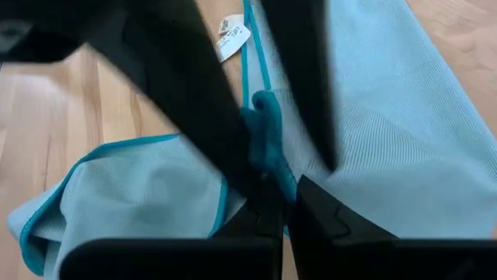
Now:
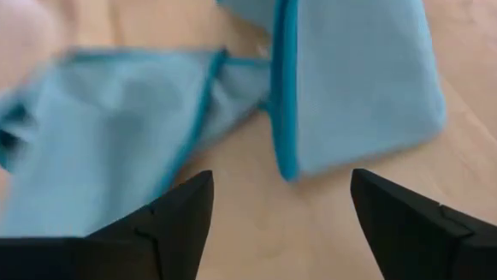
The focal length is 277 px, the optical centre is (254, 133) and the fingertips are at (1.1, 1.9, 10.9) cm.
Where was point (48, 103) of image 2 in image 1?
[76, 201]
